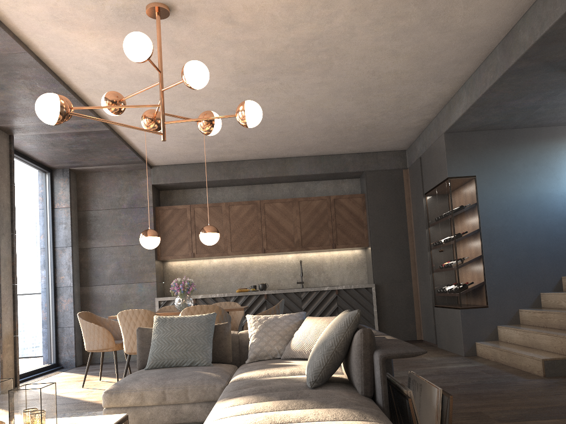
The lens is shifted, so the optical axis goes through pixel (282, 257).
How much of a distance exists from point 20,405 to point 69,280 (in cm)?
548

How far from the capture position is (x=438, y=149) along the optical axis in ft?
20.7

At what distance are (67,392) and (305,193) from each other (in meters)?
4.79

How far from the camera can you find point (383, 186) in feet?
25.4

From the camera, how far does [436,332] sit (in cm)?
688

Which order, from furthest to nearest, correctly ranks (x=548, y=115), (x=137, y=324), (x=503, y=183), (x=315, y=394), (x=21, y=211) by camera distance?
(x=21, y=211), (x=503, y=183), (x=548, y=115), (x=137, y=324), (x=315, y=394)

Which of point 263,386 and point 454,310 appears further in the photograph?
point 454,310

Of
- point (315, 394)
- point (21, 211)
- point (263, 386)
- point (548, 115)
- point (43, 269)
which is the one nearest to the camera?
point (315, 394)

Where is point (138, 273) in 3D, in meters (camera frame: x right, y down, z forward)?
(-2.27, 0.26, 7.65)

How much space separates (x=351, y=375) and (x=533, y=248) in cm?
432

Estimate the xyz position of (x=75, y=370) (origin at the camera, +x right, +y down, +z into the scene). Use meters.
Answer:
(-2.92, 1.61, 6.88)

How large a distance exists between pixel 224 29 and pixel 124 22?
2.55 ft

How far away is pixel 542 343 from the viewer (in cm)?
488

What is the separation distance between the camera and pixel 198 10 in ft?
12.0

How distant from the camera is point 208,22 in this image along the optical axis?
3833 mm

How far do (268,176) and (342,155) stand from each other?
1241 millimetres

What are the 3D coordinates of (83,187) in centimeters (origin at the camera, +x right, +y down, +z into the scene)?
(-316, -110, 775)

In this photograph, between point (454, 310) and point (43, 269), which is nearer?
point (454, 310)

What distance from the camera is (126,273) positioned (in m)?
7.65

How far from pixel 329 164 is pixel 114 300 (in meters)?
4.00

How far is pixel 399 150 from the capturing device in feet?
25.6

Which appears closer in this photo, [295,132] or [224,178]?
[295,132]

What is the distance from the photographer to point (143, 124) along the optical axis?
396 centimetres
